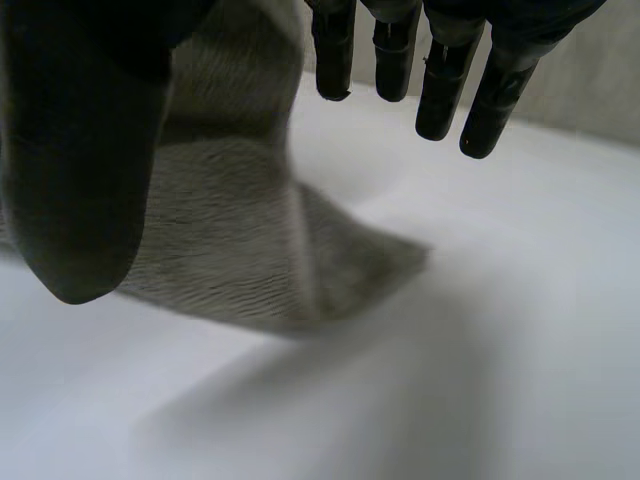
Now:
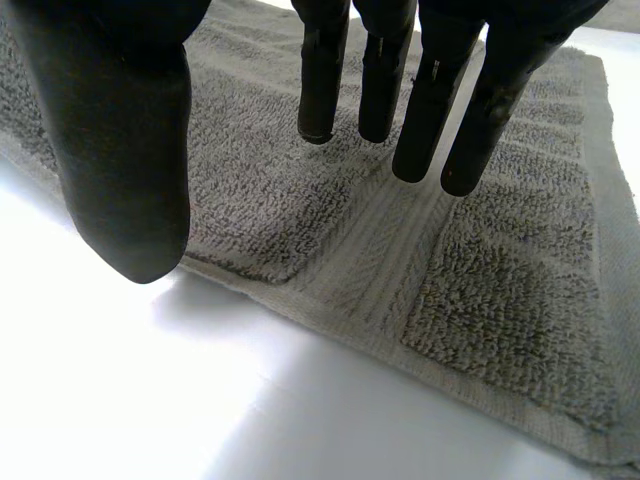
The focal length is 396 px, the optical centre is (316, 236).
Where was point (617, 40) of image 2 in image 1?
out of view
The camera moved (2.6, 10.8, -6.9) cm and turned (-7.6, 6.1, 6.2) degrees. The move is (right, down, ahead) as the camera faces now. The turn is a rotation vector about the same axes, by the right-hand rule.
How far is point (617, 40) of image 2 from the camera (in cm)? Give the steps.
In image 1: out of view, so can't triangulate
Estimated depth ≈ 51.8 cm
